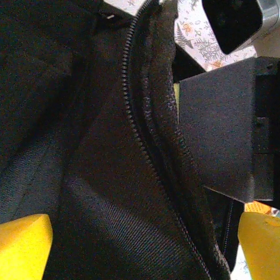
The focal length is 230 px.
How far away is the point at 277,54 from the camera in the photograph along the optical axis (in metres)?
0.128

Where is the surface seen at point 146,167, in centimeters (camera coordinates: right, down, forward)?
(0.3, 1.1, 9.1)

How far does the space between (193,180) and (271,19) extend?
90mm

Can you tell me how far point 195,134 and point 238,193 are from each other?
29 millimetres

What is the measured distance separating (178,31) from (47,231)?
14.11 inches

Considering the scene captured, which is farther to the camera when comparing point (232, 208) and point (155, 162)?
point (232, 208)

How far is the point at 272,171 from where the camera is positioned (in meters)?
0.094

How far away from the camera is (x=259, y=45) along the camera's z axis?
138 mm

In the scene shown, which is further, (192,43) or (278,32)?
(192,43)

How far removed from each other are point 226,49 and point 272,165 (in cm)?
8.6

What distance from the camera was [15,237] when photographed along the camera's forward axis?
0.072 metres

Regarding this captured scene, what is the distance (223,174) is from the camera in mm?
91

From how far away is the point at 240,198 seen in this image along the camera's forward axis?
0.088 m

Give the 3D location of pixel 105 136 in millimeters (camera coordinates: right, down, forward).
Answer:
(-16, -2, 110)

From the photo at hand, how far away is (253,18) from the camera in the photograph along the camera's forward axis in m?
0.115

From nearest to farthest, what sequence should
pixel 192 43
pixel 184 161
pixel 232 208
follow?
pixel 184 161
pixel 232 208
pixel 192 43

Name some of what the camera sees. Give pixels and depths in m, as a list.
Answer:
- zip teeth (140, 136): 0.089 m

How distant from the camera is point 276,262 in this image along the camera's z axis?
6.9 cm
